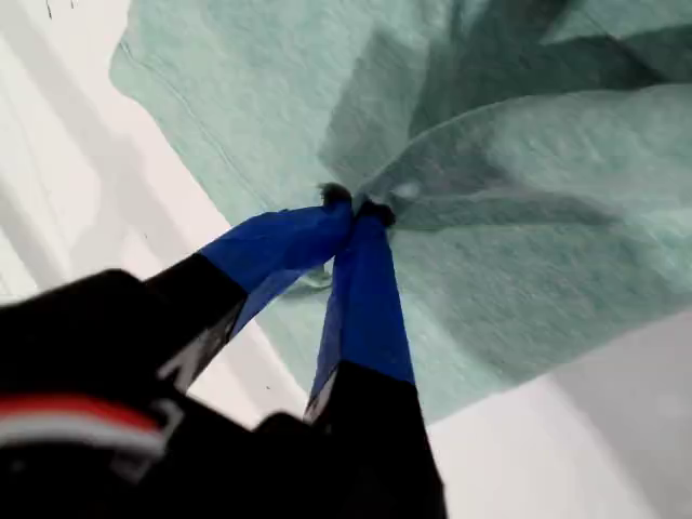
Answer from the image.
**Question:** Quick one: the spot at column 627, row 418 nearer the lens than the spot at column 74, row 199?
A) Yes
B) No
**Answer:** A

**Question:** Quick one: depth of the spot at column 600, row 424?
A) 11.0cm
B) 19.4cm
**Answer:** B

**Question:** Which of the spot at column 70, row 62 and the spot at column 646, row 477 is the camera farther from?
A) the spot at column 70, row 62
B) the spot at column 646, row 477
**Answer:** A

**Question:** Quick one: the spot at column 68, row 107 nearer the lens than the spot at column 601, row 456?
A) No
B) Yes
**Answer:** A

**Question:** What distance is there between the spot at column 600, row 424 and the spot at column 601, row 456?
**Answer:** 1.5cm

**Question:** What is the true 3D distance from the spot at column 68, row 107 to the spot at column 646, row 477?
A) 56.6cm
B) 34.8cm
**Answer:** B

